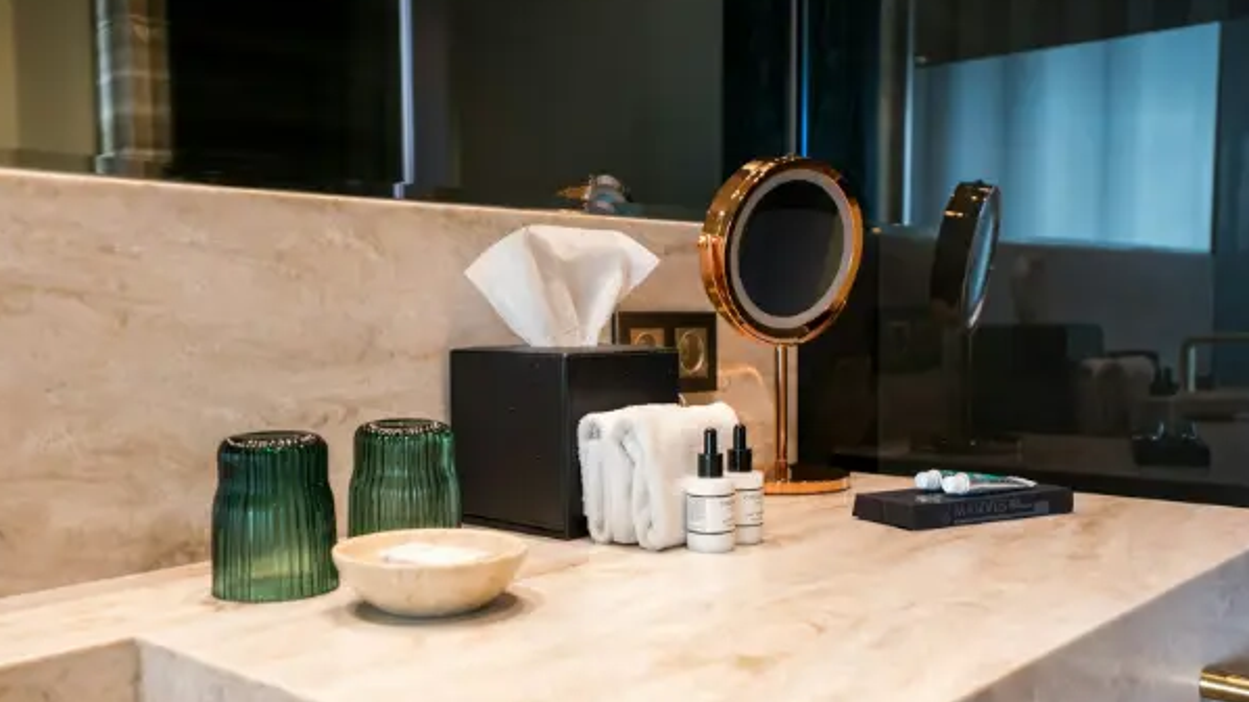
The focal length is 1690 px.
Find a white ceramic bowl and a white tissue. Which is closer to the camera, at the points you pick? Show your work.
White ceramic bowl: at (431, 575), depth ≈ 94.1 cm
White tissue: at (560, 281), depth ≈ 123.6 cm
Compare the depths: 94.1 < 123.6
Answer: white ceramic bowl
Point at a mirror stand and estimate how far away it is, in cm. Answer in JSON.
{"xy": [782, 460], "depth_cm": 139.4}
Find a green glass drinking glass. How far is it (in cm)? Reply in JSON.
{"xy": [272, 519], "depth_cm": 100.4}
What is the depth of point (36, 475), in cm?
102.2
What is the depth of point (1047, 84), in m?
1.43
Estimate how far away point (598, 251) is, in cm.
125.5
